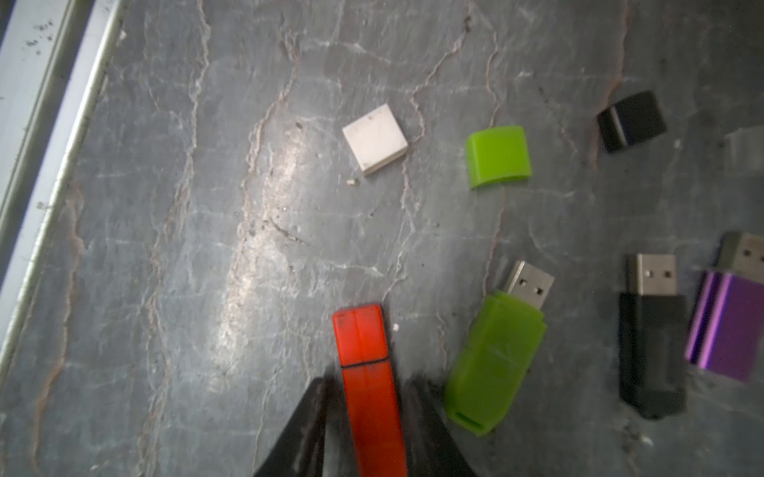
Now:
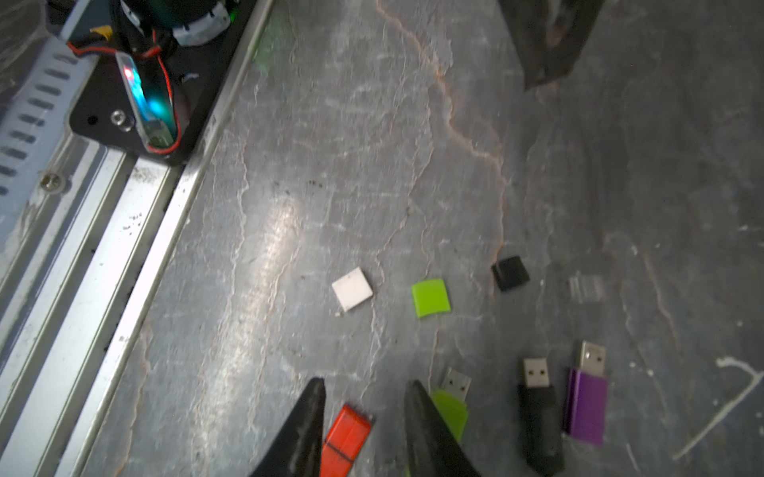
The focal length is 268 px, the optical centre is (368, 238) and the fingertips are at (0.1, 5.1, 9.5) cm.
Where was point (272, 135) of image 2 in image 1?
out of view
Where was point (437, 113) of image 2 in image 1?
out of view
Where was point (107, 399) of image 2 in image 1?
[30, 286]
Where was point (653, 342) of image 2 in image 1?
out of view
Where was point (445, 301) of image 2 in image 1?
[524, 161]
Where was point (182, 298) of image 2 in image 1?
[121, 152]
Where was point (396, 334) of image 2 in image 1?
[438, 214]
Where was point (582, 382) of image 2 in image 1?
[732, 290]
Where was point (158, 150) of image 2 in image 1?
out of view
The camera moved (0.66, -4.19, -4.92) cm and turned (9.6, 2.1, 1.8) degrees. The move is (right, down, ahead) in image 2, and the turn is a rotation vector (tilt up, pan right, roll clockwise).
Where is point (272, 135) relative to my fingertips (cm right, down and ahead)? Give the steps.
Match in image 1: out of view, so can't triangulate
Depth by eye ≈ 16.6 cm
Right of the camera ≈ -5.9 cm
Down from the camera ≈ -6.0 cm
Offset = (right, down, depth) - fingertips = (-5.9, -6.0, 16.6) - (0.1, 5.1, 9.5) = (-6.0, -11.1, 7.1) cm
If I closed now, would that point be between the fingertips? no
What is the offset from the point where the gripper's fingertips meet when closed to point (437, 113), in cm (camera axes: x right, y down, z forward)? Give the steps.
Match in image 1: out of view, so can't triangulate
Depth by eye ≈ 17.0 cm
Right of the camera ≈ 4.4 cm
Down from the camera ≈ -7.4 cm
Offset = (right, down, depth) - fingertips = (4.4, -7.4, 17.0) - (0.1, 5.1, 9.5) = (4.3, -12.5, 7.5) cm
If I closed now, would that point be between the fingertips? no
